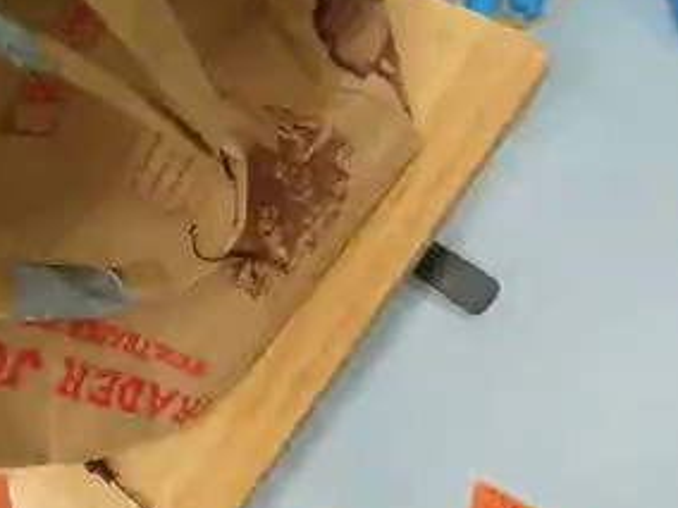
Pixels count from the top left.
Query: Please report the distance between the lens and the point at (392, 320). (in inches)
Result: 43.1 in
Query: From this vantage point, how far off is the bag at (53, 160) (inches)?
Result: 10.0 in
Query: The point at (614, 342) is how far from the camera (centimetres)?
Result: 99.7 cm
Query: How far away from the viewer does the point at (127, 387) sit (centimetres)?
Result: 33.6 cm
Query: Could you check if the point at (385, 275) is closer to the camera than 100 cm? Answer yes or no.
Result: yes
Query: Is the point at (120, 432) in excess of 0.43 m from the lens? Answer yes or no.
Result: no
